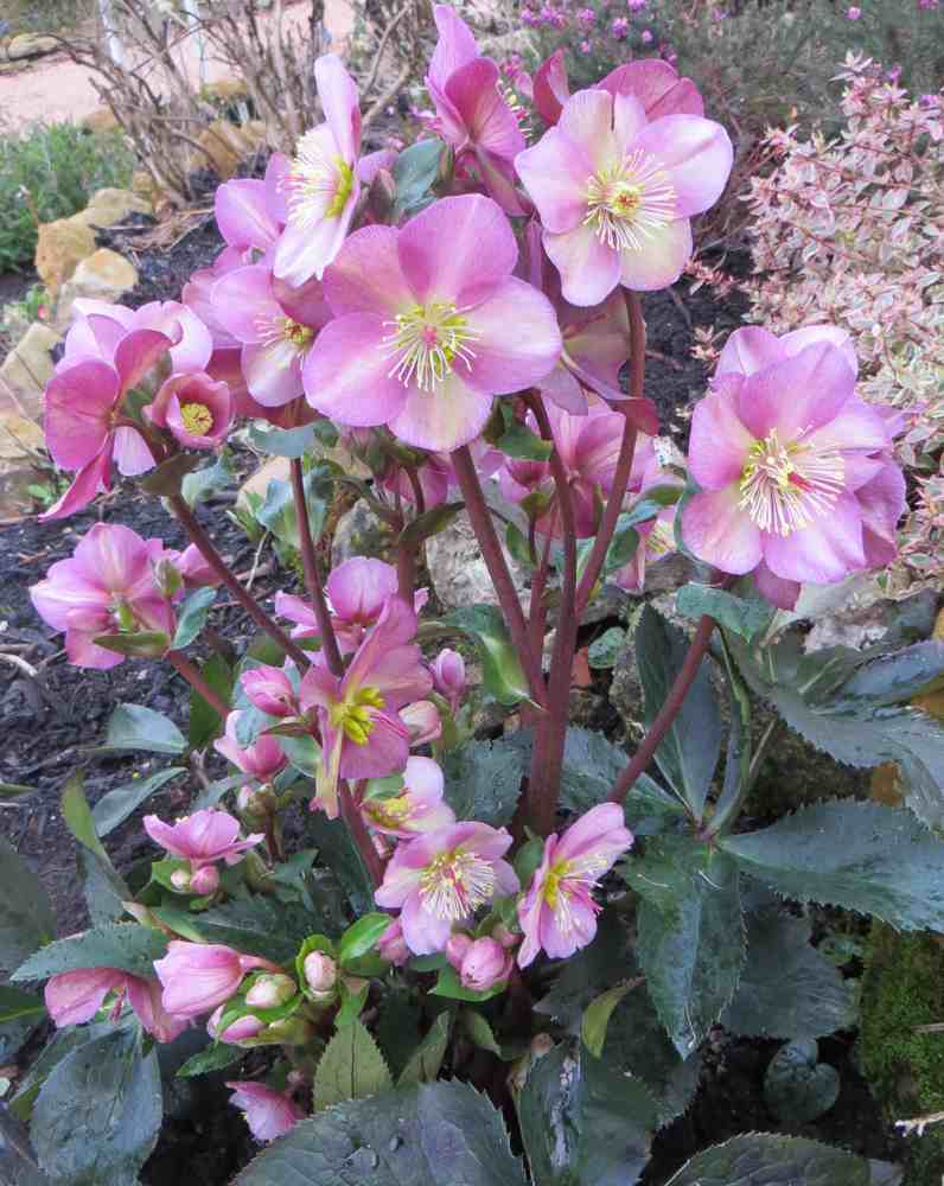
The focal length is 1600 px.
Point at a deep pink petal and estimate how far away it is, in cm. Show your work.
Position in the image: (457, 249)
Edge pixels: (403, 273), (510, 225)
Apparent size = √((510 − 403)² + (273 − 225)²) = 117 px
True size ≈ 3.4 cm
Depth = focal length × true size / apparent size = 1600 × 3.4 / 117 = 46.5 cm
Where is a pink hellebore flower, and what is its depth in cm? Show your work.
Position in the image: (791, 466)
Edge pixels: (782, 338), (793, 604)
Apparent size = √((793 − 782)² + (604 − 338)²) = 266 px
True size ≈ 8.4 cm
Depth = focal length × true size / apparent size = 1600 × 8.4 / 266 = 50.5 cm
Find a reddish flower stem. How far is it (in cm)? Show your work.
Position in the image: (559, 660)
Edge pixels: (537, 396), (548, 834)
Apparent size = √((548 − 537)² + (834 − 396)²) = 438 px
True size ≈ 16.2 cm
Depth = focal length × true size / apparent size = 1600 × 16.2 / 438 = 59.2 cm
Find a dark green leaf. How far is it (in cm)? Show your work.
Position in the image: (688, 933)
Edge pixels: (681, 836), (695, 1047)
Apparent size = √((695 − 681)² + (1047 − 836)²) = 211 px
True size ≈ 7.7 cm
Depth = focal length × true size / apparent size = 1600 × 7.7 / 211 = 58.4 cm
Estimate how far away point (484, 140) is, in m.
0.48
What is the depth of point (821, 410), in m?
0.50
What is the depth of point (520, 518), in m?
0.60
